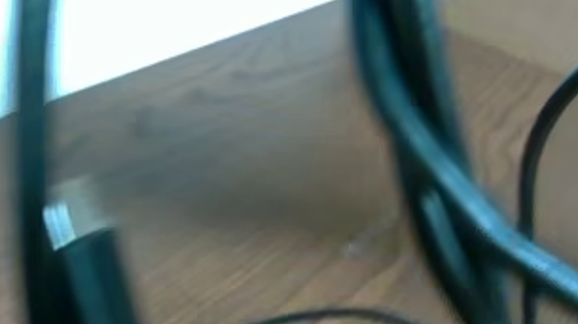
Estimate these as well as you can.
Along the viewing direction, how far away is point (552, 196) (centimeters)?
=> It's about 63.6cm away.
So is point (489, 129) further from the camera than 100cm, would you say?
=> no
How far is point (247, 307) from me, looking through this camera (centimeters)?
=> I'd say 41.7cm.
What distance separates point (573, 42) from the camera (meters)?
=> Close to 0.881m.
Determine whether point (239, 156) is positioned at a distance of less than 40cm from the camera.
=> no
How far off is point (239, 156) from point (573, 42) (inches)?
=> Close to 20.9in.
